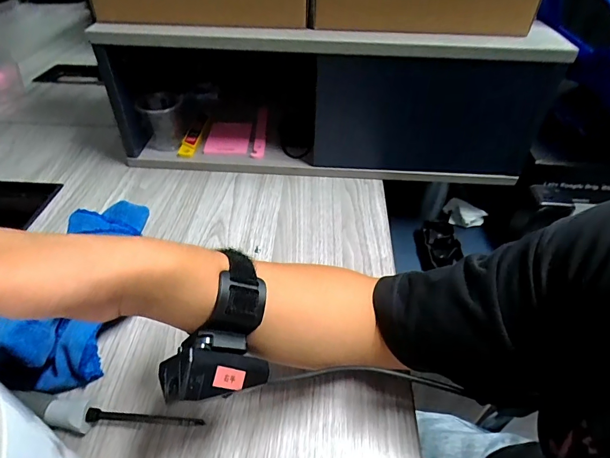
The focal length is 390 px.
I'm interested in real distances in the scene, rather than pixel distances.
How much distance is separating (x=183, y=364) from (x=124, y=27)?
0.45 m

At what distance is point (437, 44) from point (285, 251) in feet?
1.03

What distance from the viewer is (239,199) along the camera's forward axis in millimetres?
569

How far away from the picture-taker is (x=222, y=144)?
635 millimetres

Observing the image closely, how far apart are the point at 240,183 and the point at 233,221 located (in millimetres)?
96

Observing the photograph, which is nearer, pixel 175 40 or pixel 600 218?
pixel 600 218

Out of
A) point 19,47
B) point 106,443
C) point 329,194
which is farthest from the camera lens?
point 19,47

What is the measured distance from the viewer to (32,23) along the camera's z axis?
1.36 metres

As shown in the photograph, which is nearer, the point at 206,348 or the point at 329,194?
the point at 206,348

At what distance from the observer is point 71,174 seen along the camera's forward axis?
595 millimetres

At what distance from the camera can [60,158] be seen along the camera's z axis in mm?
627

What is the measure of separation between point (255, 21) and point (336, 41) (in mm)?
138

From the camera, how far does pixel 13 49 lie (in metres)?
1.39

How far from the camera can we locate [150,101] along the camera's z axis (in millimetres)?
605

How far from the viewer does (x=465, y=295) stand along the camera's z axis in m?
0.28

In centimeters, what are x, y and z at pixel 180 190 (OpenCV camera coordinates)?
(-18.3, -5.7, 57.9)

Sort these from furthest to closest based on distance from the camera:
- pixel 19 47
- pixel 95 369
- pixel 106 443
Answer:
pixel 19 47 > pixel 95 369 > pixel 106 443

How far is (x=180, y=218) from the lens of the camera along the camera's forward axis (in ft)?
1.78

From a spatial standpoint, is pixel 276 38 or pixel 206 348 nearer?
pixel 206 348

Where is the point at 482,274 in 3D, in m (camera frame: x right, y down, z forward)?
(0.124, 0.032, 0.276)

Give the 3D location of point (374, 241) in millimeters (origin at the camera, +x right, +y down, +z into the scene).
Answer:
(89, 16, 508)

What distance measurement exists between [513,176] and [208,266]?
20.24 inches

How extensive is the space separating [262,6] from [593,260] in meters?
0.46
